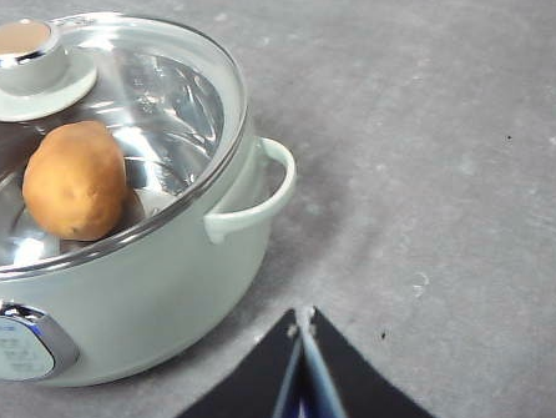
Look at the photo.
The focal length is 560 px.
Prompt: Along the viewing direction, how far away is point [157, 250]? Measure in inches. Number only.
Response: 11.8

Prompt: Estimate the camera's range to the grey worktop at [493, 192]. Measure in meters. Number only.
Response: 0.459

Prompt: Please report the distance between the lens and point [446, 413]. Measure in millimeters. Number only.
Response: 344

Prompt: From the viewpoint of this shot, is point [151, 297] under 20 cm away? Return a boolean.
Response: false

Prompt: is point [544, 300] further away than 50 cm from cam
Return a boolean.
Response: false

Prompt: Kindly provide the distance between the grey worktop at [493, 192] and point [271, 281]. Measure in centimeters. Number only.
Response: 19.9

